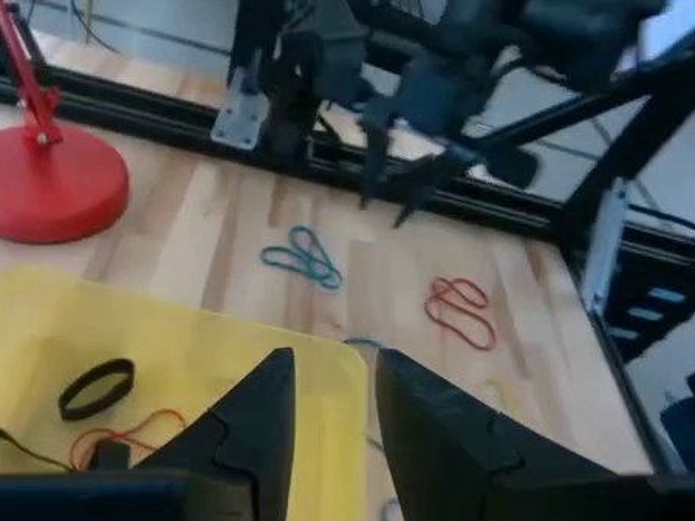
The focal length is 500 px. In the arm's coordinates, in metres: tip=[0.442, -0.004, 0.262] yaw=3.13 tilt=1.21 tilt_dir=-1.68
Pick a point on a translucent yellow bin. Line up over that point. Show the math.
Translucent yellow bin: at (45, 323)
Where the gripper would land: below the picture
Error right in the picture: about -0.139 m
Error up in the picture: about 0.181 m
Picture right, in the arm's axes = (cos(yaw), sin(yaw)) = (cos(3.13), sin(3.13)) = (-1.000, 0.012)
Picture up, in the arm's axes = (-sin(yaw), cos(yaw)) = (-0.012, -1.000)
Move = error right * picture right + error up * picture up = -0.139 * (-1.000, 0.012) + 0.181 * (-0.012, -1.000) = (0.137, -0.183) m
New position = tip + move = (0.442, -0.004) + (0.137, -0.183) = (0.579, -0.187) m
Length of the move = sqrt(0.137^2 + (-0.183)^2) = 0.229 m
Lined up before the move (within 0.02 m)? 0.229 >= 0.02, so no
